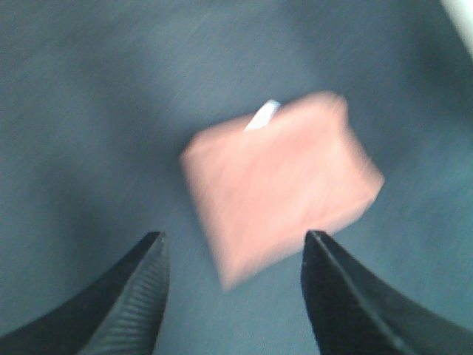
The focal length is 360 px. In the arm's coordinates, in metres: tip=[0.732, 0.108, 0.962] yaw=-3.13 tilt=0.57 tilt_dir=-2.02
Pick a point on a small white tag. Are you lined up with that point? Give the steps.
Small white tag: pixel (264, 114)
Where the gripper would land: (162, 227)
Offset right in the image ≈ 0.102 m
Offset up in the image ≈ 0.119 m
Image right, in the arm's axes = (cos(yaw), sin(yaw)) = (cos(-3.13), sin(-3.13)) = (-1.000, -0.012)
Image up, in the arm's axes = (-sin(yaw), cos(yaw)) = (0.012, -1.000)
Move = offset right × image right + offset up × image up = 0.102 × (-1.000, -0.012) + 0.119 × (0.012, -1.000) = (-0.101, -0.120) m
Goal = tip + move = (0.732, 0.108) + (-0.101, -0.120) = (0.631, -0.012) m
Length of the move = √((-0.101)² + (-0.120)²) = 0.157 m
Lined up (within 0.02 m)? 0.157 ≥ 0.02, so no
